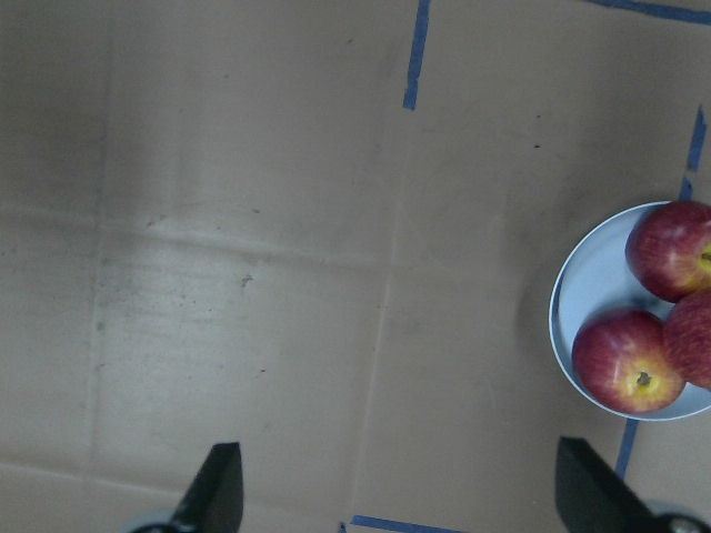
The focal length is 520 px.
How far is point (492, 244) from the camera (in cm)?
43.5
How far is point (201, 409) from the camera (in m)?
0.465
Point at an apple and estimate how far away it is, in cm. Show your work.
Location: (620, 363)
Opposite edges: (604, 311), (642, 412)
Apparent size = sqrt((642 - 604)^2 + (412 - 311)^2) = 108 px
Actual size ≈ 7.8 cm
Depth = focal length * actual size / apparent size = 520 * 7.8 / 108 = 37.6 cm
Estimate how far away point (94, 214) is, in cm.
44.3
